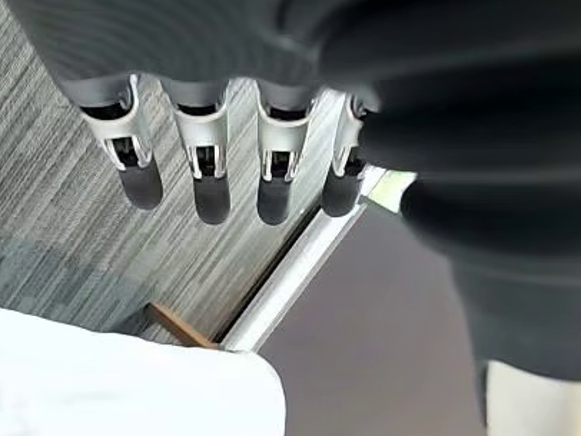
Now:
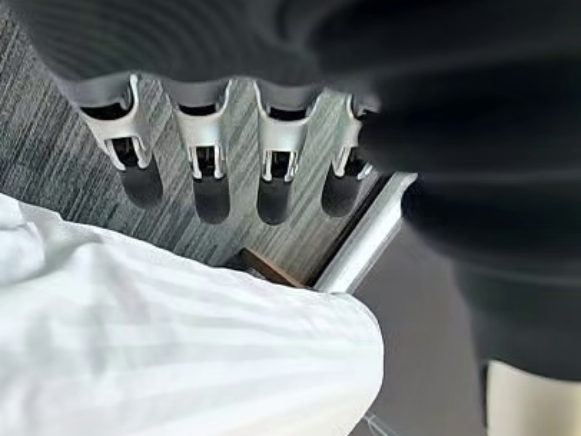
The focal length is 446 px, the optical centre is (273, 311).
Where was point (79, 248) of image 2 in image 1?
out of view
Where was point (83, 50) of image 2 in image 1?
on the gripper
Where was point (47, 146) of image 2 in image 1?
out of view
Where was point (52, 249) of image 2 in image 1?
out of view
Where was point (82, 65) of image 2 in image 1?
on the gripper
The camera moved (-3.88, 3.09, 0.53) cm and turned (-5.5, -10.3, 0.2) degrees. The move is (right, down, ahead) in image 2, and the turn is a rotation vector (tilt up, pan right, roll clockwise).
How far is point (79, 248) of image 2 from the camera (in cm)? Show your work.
Match in image 1: out of view, so can't triangulate
Estimated depth ~ 36.9 cm
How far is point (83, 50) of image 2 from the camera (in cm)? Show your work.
Match in image 1: it moves with the camera, so can't triangulate
Estimated depth ~ 7.8 cm
